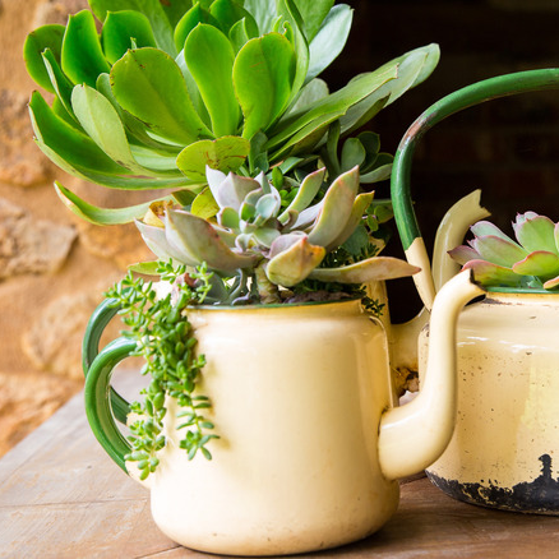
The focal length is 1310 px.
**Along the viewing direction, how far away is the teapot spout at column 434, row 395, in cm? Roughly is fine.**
79 cm

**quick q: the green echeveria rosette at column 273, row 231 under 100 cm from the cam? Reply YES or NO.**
YES

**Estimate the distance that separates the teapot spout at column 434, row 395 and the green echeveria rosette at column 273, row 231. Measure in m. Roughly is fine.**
0.14 m

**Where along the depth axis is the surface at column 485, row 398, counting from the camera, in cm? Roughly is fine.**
84 cm

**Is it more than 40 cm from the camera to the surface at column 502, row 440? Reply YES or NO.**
YES

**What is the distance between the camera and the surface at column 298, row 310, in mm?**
779 mm

